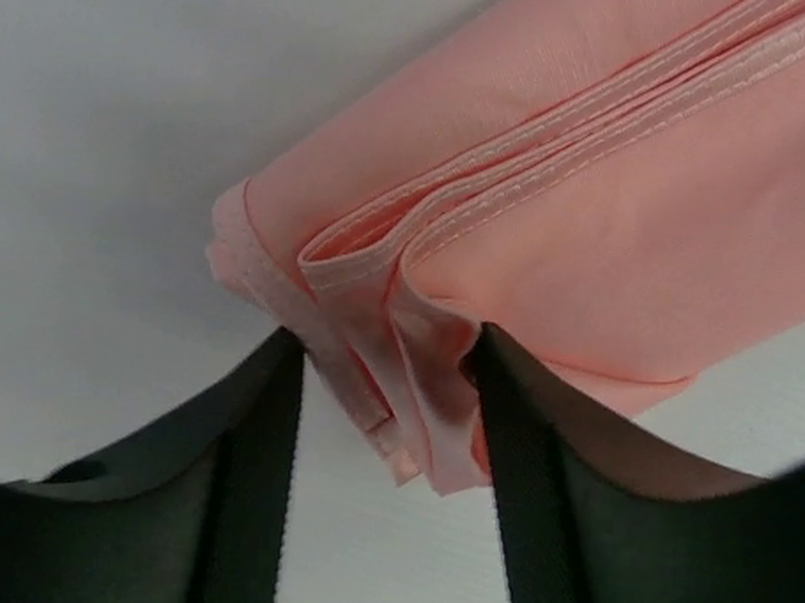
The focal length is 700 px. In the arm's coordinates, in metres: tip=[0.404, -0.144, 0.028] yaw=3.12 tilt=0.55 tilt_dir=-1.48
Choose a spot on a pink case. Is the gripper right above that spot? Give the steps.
Pink case: pixel (699, 138)
Going straight down, the gripper lands at: (389, 343)
Offset right in the picture ~ 0.059 m
Offset up in the picture ~ 0.044 m
Picture right, in the arm's axes = (cos(yaw), sin(yaw)) = (cos(3.12), sin(3.12)) = (-1.000, 0.022)
Picture up, in the arm's axes = (-sin(yaw), cos(yaw)) = (-0.022, -1.000)
Move = offset right * picture right + offset up * picture up = 0.059 * (-1.000, 0.022) + 0.044 * (-0.022, -1.000) = (-0.060, -0.043) m
New position = tip + move = (0.404, -0.144) + (-0.060, -0.043) = (0.344, -0.187) m
Length of the move = sqrt((-0.060)**2 + (-0.043)**2) = 0.074 m
Lined up (within 0.02 m)? 0.074 >= 0.02, so no
